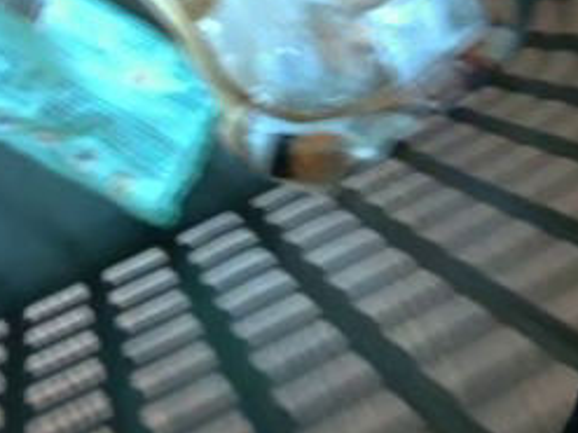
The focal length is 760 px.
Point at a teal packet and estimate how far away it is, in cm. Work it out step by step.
Pixel: (62, 78)
Opposite edges: (34, 159), (118, 8)
Apparent span = sqrt((118 - 34)^2 + (159 - 8)^2) = 173 px
Actual span: about 7.1 cm
Depth = focal length * actual span / apparent span = 760 * 7.1 / 173 = 31.2 cm
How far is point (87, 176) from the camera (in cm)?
31.7
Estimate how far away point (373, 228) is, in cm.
28.0
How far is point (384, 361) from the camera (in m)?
0.208
